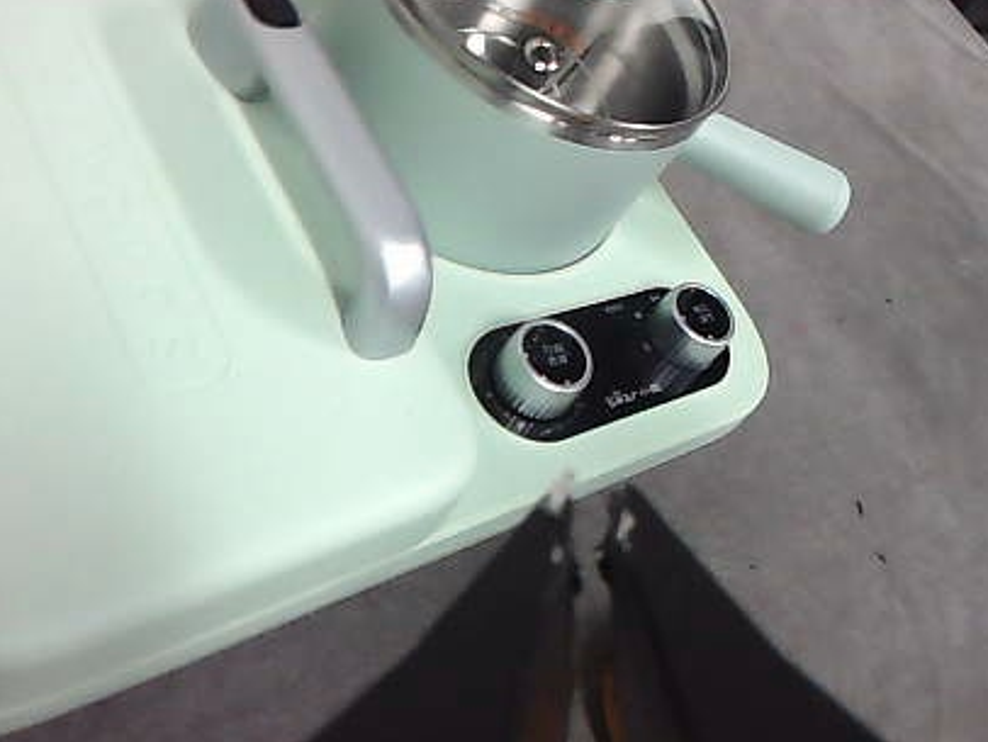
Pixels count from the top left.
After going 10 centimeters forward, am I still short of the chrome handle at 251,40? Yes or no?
yes
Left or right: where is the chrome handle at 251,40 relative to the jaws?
Left, that's it.
